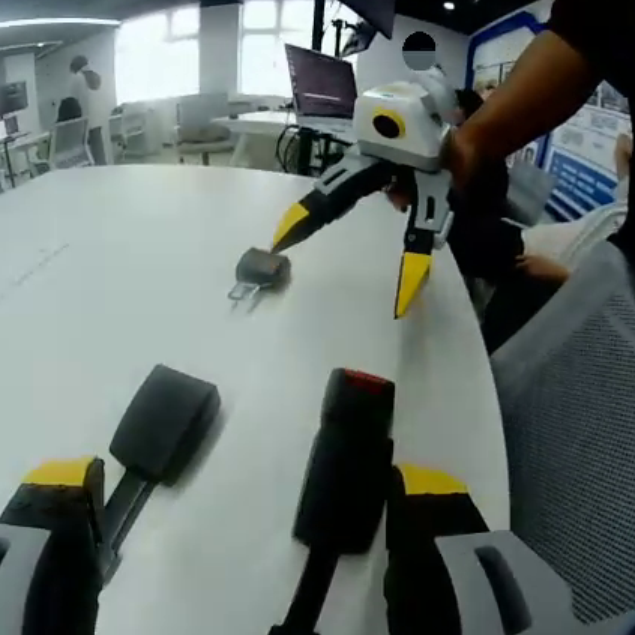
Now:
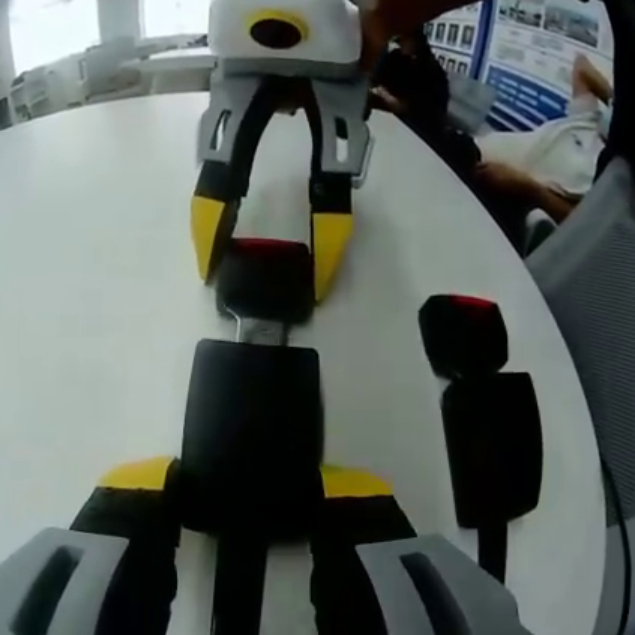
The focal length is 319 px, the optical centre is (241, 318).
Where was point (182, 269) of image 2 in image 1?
[183, 322]
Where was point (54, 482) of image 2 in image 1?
[64, 420]
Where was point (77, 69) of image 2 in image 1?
[174, 112]
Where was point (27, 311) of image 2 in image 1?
[81, 325]
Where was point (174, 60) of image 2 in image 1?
[261, 125]
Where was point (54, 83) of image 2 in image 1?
[151, 121]
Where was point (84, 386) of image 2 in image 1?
[101, 375]
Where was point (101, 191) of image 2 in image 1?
[152, 253]
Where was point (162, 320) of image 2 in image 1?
[159, 350]
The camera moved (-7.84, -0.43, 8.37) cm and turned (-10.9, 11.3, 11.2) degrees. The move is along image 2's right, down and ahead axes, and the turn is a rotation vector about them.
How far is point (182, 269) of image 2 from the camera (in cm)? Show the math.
Match in image 1: (183, 322)
Lens distortion: small
With the camera's turn undone = (183, 322) rotated by (10.9, -11.3, -11.2) degrees = (110, 278)
Shift in x = 110 - 182 = -72 px
Pixels from centre = 110 - 241 = -131 px
Depth = (focal length · move right - pixels from centre · move ahead) / shift = (319 · (-7.84) - (-131) · 8.37) / (-72) = (-2500.96 - (-1096.47)) / (-72) = -1404.49 / (-72) = 19.5 cm
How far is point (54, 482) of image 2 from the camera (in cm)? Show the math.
Match in image 1: (64, 420)
Lens distortion: too large to triangulate
Estimated depth ≈ 11.1 cm
